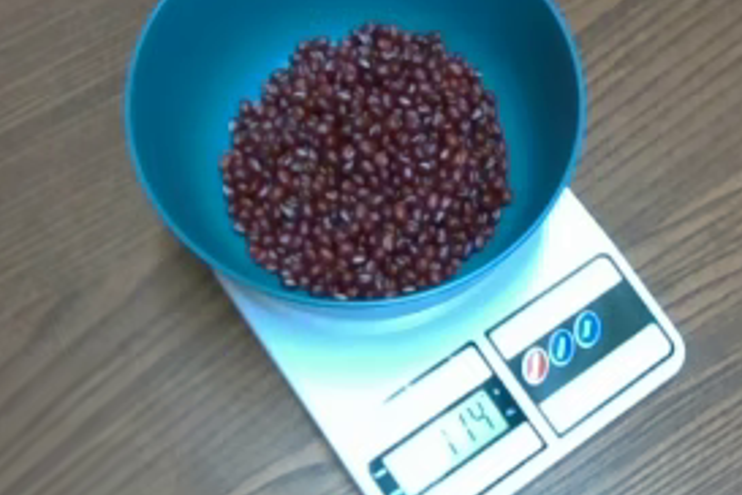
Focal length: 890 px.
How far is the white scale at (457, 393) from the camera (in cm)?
39.2
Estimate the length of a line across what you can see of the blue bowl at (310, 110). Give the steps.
Actual span ≈ 16.7 cm
Edge pixels: (126, 110), (583, 110)
Span in the image = 583 - 126 = 457 px
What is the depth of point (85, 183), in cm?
41.5
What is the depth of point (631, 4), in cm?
46.6
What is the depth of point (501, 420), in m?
0.38
